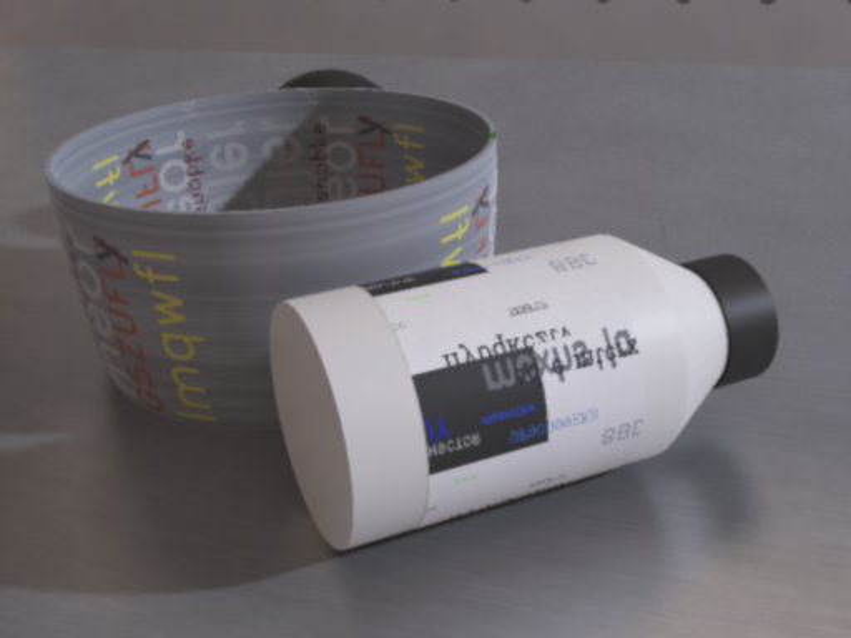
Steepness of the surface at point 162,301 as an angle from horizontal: 87 degrees
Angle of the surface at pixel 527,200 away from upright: 90 degrees
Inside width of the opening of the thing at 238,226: 11.5 centimetres
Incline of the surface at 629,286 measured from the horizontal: 33 degrees
